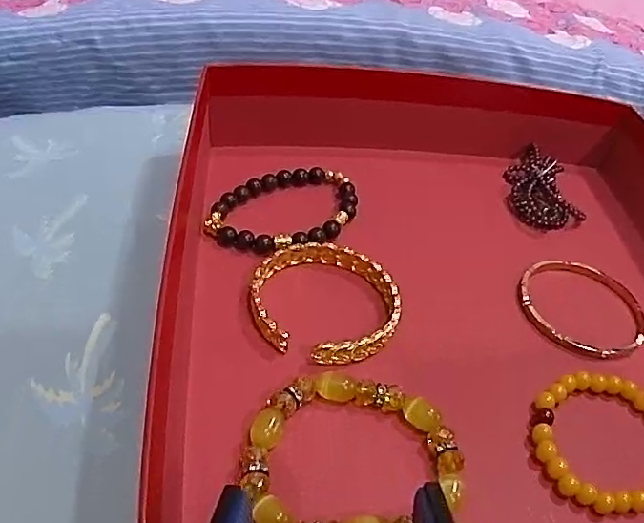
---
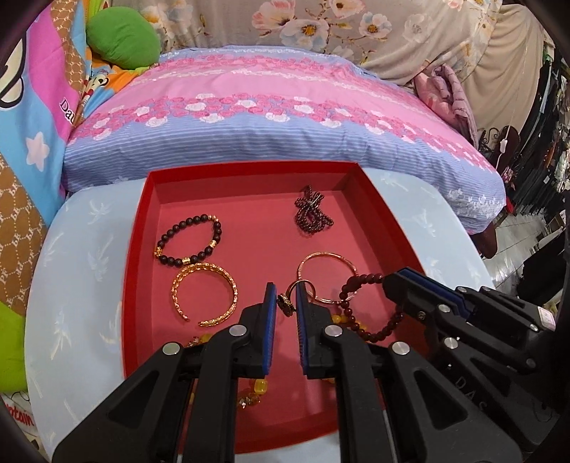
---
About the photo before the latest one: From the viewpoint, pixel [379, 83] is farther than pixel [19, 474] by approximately 12.2 cm.
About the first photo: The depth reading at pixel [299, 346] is 21.5 cm.
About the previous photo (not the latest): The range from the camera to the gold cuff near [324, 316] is 22.6 cm.
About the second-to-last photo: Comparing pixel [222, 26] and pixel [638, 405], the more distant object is pixel [222, 26].
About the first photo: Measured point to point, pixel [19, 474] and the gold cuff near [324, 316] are 12.7 cm apart.
